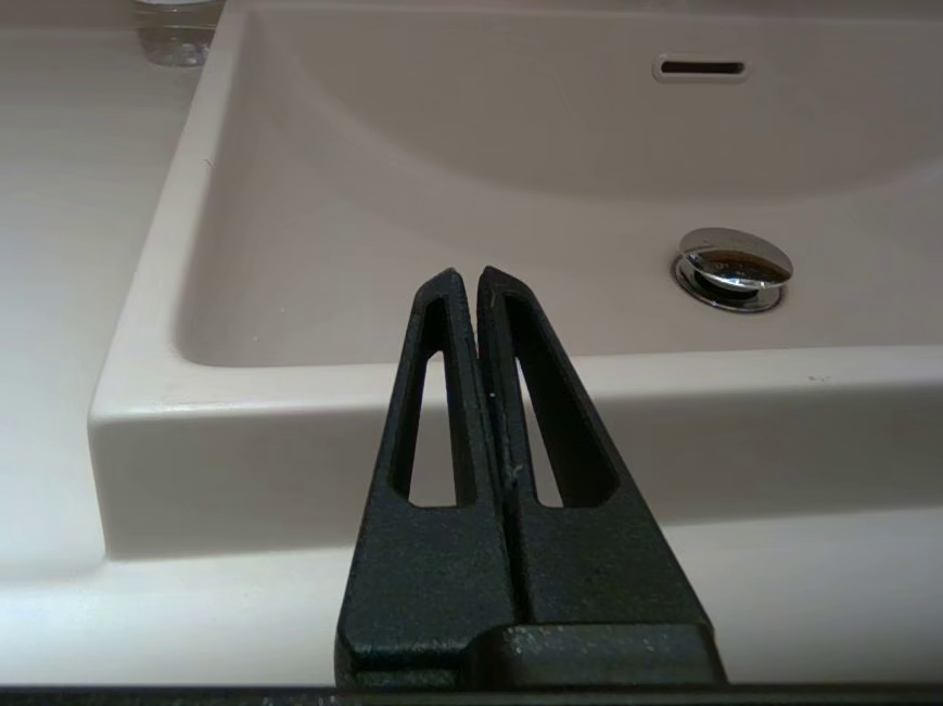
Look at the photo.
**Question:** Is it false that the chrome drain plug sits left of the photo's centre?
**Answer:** Yes.

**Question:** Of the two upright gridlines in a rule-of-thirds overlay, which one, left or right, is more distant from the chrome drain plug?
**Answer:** Left.

